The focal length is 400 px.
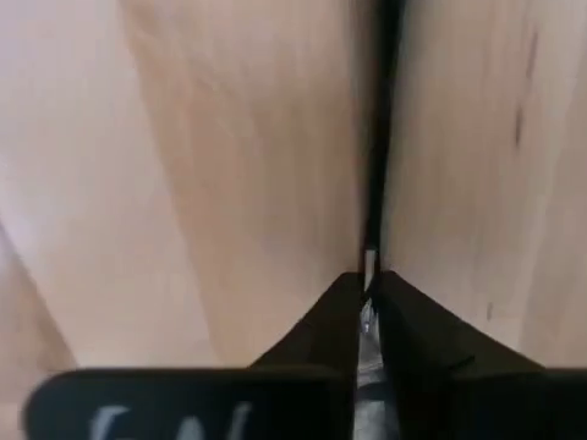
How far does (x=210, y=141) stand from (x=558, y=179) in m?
0.083

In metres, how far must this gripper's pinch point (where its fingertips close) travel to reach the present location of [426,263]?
0.018

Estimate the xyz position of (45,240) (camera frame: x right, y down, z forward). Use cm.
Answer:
(-6.3, 0.5, 10.8)

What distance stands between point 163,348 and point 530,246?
4.47 inches

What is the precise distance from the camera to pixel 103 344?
0.419ft

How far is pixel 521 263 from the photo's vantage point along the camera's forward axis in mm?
106

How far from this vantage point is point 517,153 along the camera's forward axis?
8.8cm

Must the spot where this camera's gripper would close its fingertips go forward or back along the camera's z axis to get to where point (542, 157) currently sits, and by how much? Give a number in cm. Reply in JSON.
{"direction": "back", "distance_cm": 2.0}

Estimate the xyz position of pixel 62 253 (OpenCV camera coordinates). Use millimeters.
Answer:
(-60, 9, 110)

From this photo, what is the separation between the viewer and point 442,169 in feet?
0.312

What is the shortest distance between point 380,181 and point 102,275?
0.079 meters

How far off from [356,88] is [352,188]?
24 millimetres

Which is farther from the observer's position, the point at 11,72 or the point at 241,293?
the point at 241,293

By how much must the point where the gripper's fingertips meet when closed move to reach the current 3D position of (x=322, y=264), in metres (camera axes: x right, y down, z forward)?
(-0.013, -0.008, 0.001)

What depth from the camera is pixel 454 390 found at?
2.06 inches

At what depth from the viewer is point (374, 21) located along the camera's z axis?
0.080 meters

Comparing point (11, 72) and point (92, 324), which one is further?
point (92, 324)

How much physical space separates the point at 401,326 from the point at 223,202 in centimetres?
5.2

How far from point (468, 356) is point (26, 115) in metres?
0.101

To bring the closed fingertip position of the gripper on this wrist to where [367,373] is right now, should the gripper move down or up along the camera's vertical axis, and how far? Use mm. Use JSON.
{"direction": "down", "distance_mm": 26}

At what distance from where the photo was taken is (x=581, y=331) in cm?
11.5

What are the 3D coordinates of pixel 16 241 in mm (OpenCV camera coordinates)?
(-71, 6, 108)

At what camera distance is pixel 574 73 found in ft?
0.253

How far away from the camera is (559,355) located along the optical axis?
0.122 metres

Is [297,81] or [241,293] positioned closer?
[297,81]
